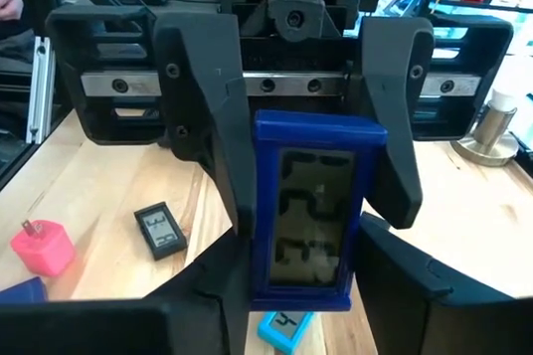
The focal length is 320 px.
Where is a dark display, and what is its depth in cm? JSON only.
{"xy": [315, 170], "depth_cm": 8.6}
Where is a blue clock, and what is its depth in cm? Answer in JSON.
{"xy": [317, 149], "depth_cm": 8.4}
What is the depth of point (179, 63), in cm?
11.2
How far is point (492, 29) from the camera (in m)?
0.134
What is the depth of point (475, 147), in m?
0.517
